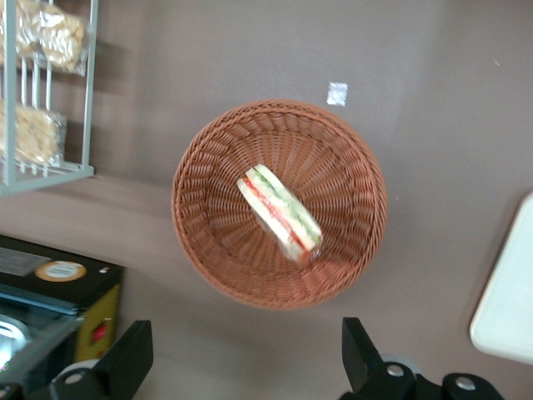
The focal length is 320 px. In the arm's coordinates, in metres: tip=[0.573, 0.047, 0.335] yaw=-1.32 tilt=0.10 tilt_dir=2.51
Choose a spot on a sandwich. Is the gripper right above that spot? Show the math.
Sandwich: pixel (281, 213)
Spot straight below the gripper: (273, 199)
Offset right in the picture: about 0.011 m
Offset up in the picture: about -0.015 m
Picture right, in the arm's axes = (cos(yaw), sin(yaw)) = (cos(-1.32), sin(-1.32)) = (0.248, -0.969)
Picture up, in the arm's axes = (-sin(yaw), cos(yaw)) = (0.969, 0.248)
Move = offset right * picture right + offset up * picture up = 0.011 * (0.248, -0.969) + (-0.015) * (0.969, 0.248) = (-0.012, -0.014) m
Target = tip + move = (0.573, 0.047) + (-0.012, -0.014) = (0.561, 0.033) m
Distance to move = sqrt((-0.012)^2 + (-0.014)^2) = 0.018 m
Lined up (within 0.02 m)? 0.018 < 0.02, so yes
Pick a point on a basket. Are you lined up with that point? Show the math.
Basket: pixel (204, 249)
Spot straight below the gripper: (273, 199)
Offset right in the picture: about -0.107 m
Offset up in the picture: about -0.086 m
Picture right, in the arm's axes = (cos(yaw), sin(yaw)) = (cos(-1.32), sin(-1.32)) = (0.248, -0.969)
Picture up, in the arm's axes = (-sin(yaw), cos(yaw)) = (0.969, 0.248)
Move = offset right * picture right + offset up * picture up = -0.107 * (0.248, -0.969) + (-0.086) * (0.969, 0.248) = (-0.110, 0.082) m
Target = tip + move = (0.573, 0.047) + (-0.110, 0.082) = (0.463, 0.129) m
Distance to move = sqrt((-0.110)^2 + 0.082^2) = 0.137 m
Lined up (within 0.02 m)? 0.137 >= 0.02, so no
